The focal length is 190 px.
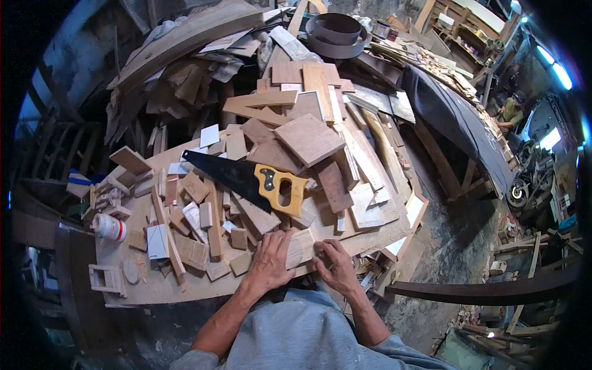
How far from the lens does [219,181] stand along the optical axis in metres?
0.483

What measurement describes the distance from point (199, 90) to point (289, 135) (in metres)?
0.591

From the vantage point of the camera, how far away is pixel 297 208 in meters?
0.434

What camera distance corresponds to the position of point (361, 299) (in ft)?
1.195

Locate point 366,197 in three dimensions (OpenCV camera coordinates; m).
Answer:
(0.189, 0.018, 0.523)

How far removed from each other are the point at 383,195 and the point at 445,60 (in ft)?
9.395

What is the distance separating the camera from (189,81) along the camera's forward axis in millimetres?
642

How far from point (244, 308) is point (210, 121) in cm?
97.5

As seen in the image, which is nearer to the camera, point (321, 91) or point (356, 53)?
point (321, 91)

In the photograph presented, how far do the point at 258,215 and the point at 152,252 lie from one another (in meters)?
0.335

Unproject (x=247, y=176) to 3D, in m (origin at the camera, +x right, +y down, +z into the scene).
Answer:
(-0.135, -0.036, 0.467)

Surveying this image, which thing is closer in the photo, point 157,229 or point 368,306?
point 368,306

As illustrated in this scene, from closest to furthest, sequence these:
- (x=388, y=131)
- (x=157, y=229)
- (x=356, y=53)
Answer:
(x=157, y=229)
(x=356, y=53)
(x=388, y=131)

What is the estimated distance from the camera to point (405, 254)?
1265 mm

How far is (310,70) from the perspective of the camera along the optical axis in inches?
26.34

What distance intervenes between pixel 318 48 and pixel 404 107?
2.209 feet

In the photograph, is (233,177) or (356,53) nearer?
(233,177)

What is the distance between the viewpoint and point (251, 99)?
63.6 centimetres

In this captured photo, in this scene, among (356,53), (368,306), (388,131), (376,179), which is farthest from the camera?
(388,131)

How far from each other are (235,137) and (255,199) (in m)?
0.230

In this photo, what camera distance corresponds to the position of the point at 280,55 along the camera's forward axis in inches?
29.76

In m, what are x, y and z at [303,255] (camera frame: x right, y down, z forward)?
(0.007, 0.157, 0.444)

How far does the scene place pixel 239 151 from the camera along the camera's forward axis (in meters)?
0.507
